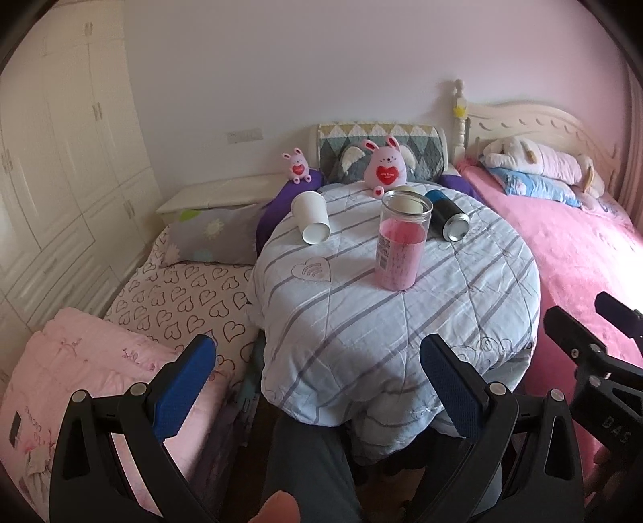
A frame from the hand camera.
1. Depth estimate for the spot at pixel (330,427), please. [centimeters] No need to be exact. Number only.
40
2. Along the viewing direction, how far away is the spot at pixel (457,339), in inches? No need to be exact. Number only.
11
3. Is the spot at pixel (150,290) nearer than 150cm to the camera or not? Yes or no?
Yes.
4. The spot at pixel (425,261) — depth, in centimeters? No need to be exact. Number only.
40
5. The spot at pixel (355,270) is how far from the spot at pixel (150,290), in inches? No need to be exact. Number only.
46
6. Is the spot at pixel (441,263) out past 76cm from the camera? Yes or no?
No.
